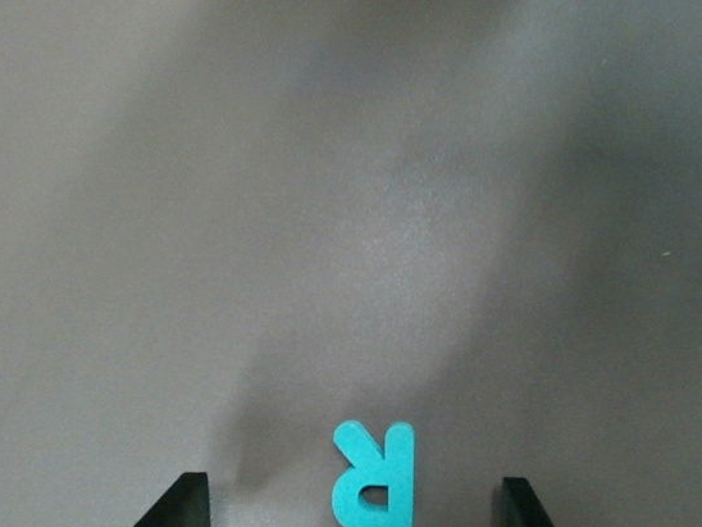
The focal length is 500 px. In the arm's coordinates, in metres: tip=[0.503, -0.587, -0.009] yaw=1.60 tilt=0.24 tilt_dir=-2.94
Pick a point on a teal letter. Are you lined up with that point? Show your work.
Teal letter: pixel (387, 468)
Going straight down, the gripper lands at: (355, 501)
Error right in the image: about 0.011 m
Error up in the image: about 0.013 m
Image right, in the arm's axes = (cos(yaw), sin(yaw)) = (cos(1.60), sin(1.60)) = (-0.029, 1.000)
Image up, in the arm's axes = (-sin(yaw), cos(yaw)) = (-1.000, -0.029)
Move = error right * image right + error up * image up = 0.011 * (-0.029, 1.000) + 0.013 * (-1.000, -0.029) = (-0.013, 0.011) m
Target = tip + move = (0.503, -0.587) + (-0.013, 0.011) = (0.490, -0.576) m
Distance to move = sqrt((-0.013)^2 + 0.011^2) = 0.017 m
Lined up (within 0.02 m)? 0.017 < 0.02, so yes
